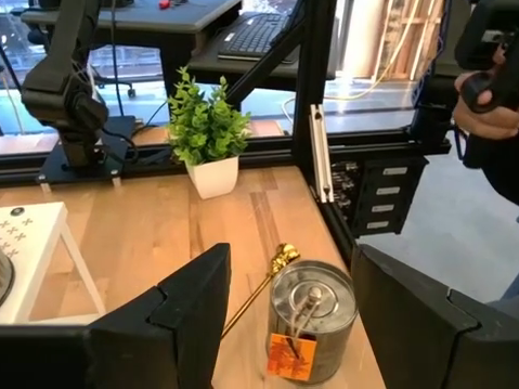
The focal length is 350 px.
Using screen coordinates where y increases downward, is the dy needed to move a cursor from the orange tag seen at [289, 363] to the gold candlestick negative or positive? -> negative
Suppose the gold candlestick and the orange tag seen at [289, 363] were aligned directly in front of the lens, one behind the other. Which would hide the other, the gold candlestick or the orange tag seen at [289, 363]? -> the orange tag
Working up from the photo's lower edge, would the orange tag seen at [289, 363] be met sooner than the gold candlestick? -> yes
